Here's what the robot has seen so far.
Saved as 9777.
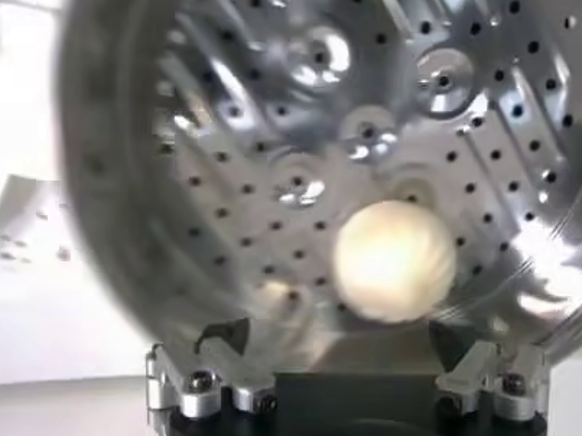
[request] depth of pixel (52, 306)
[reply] Pixel (52, 306) sits about 49.6 cm away.
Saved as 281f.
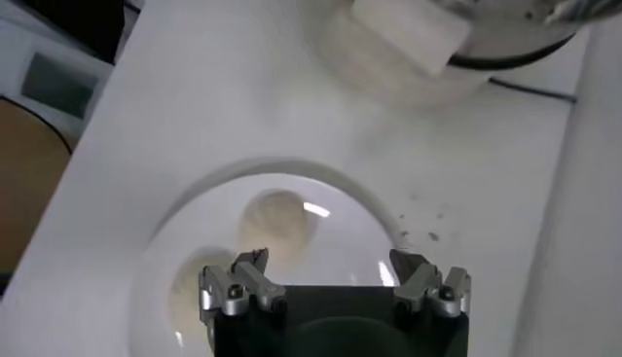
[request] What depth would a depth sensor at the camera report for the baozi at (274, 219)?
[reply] Looks like 38.0 cm.
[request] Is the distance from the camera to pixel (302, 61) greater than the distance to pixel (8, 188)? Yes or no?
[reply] no
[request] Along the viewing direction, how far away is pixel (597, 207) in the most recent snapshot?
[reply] 44.1 cm, roughly.
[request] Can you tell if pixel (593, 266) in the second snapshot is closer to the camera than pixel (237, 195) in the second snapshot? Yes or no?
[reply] no
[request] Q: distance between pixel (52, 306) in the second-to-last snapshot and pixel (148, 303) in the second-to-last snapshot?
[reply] About 30.3 cm apart.
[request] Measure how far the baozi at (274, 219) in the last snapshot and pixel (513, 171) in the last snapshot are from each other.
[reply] ~33.8 cm
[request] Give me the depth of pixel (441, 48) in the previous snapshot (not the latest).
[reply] Depth: 25.9 cm.
